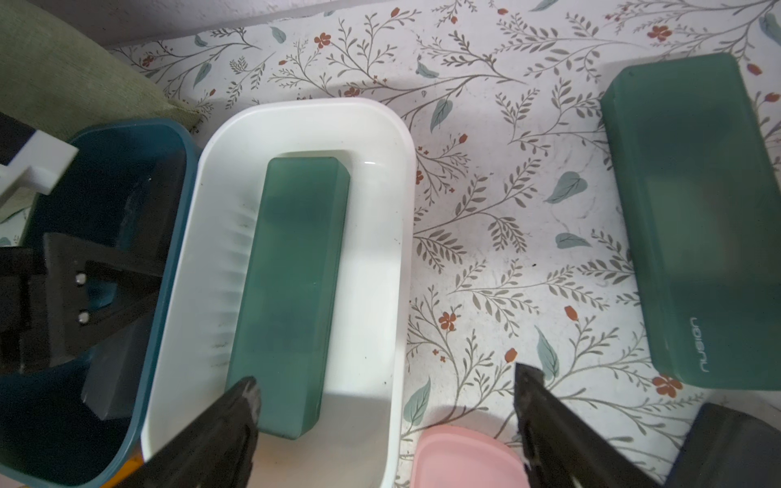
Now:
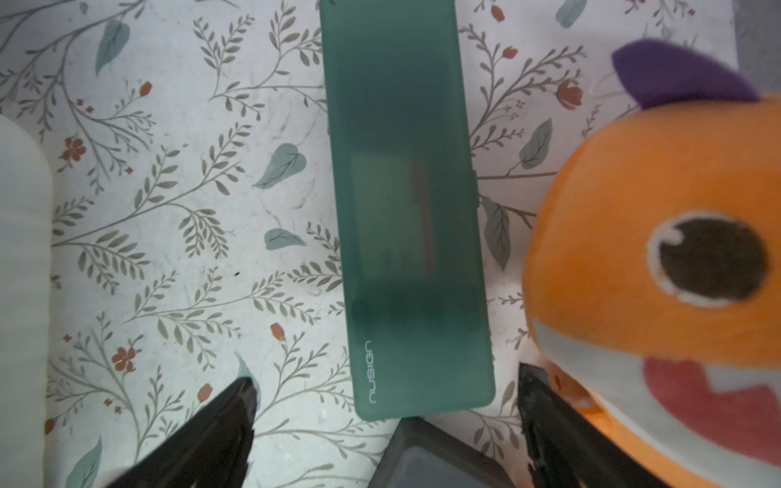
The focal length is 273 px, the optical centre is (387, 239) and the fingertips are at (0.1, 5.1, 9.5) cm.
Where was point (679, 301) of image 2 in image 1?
out of view
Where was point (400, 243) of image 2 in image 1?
[699, 246]
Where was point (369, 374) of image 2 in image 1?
[697, 346]
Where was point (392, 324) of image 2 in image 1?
[710, 310]
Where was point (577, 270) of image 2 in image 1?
out of view
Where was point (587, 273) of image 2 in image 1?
out of view
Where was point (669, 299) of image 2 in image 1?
out of view
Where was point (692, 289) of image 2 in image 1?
out of view
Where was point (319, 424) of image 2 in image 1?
[615, 398]
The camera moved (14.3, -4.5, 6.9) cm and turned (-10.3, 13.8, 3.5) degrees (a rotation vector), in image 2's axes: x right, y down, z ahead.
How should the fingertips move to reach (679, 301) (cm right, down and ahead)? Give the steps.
Same point in image 1: out of view, so can't triangulate
Depth ≈ 7.7 cm
Right of the camera = (x − centre x) × depth ÷ focal length = (679 − 387) × 7.7 ÷ 273 = 8.2 cm
Down from the camera = (y − centre y) × depth ÷ focal length = (301 − 239) × 7.7 ÷ 273 = 1.7 cm
Offset = (right, down, depth) − fingertips = (8.2, 1.7, 7.7) − (0.1, 5.1, 9.5) = (8.1, -3.4, -1.8) cm
Between the fingers? no
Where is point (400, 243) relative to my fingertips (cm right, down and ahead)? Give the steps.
Same point in image 1: (699, 246)
Lens distortion: small
Without the rotation = (699, 246) rotated by (10.3, -13.8, -3.5) degrees = (580, 186)
Disparity in x = 580 − 400 = 180 px
Pixels from centre = 580 − 387 = 193 px
Depth = (focal length × move right − pixels from centre × move ahead) ÷ disparity = (273 × 14.3 − 193 × 6.9) ÷ 180 = (3903.9 − 1331.7) ÷ 180 = 2572.2 ÷ 180 = 14.3 cm
Right of the camera = (x − centre x) × depth ÷ focal length = (400 − 387) × 14.3 ÷ 273 = 0.7 cm
Down from the camera = (y − centre y) × depth ÷ focal length = (243 − 239) × 14.3 ÷ 273 = 0.2 cm
Offset = (right, down, depth) − fingertips = (0.7, 0.2, 14.3) − (0.1, 5.1, 9.5) = (0.6, -4.9, 4.8) cm
Between the fingers? no
